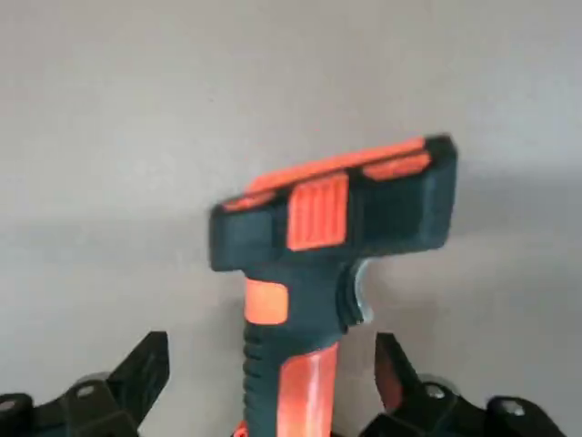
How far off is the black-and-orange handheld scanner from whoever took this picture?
I'd estimate 12.7 cm.
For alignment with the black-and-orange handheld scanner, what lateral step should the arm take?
1.1 cm right.
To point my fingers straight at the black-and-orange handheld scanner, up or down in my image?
Nudge it up.
